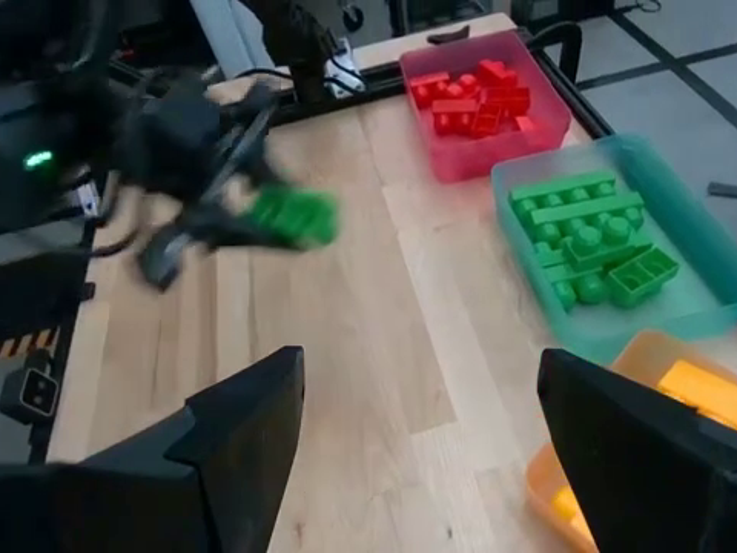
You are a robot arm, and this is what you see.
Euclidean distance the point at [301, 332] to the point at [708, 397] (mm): 393
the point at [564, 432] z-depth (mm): 93
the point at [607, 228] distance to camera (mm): 497
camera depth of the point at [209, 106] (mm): 334
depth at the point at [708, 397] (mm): 384
